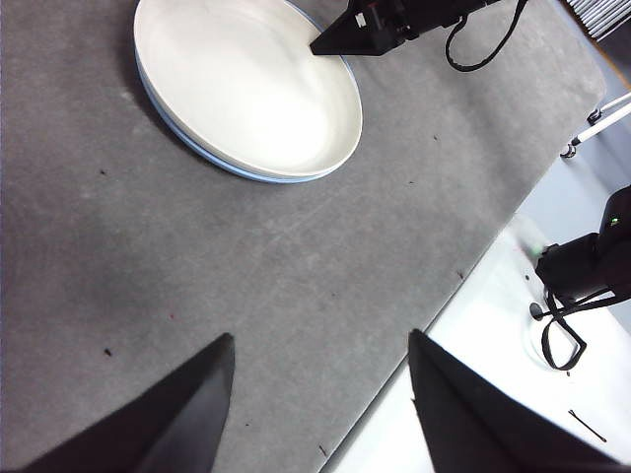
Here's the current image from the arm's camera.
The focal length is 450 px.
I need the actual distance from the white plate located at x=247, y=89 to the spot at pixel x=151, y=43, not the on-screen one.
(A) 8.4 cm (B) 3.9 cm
(A)
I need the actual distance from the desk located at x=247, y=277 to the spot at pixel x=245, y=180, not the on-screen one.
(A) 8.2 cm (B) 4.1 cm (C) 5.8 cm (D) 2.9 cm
(A)
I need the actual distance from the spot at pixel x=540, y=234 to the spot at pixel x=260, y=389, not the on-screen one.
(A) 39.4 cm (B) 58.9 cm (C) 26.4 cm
(A)
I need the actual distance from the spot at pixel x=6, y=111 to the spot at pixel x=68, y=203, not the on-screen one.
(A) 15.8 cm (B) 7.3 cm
(B)
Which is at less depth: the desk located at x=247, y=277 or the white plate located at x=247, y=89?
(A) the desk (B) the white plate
(A)
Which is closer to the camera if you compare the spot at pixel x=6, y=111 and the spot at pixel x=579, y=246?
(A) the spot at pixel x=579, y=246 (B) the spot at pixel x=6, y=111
(B)
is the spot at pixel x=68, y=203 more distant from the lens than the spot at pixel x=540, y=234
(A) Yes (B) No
(B)
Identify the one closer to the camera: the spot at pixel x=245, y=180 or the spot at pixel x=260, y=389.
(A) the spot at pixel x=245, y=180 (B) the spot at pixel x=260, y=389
(B)
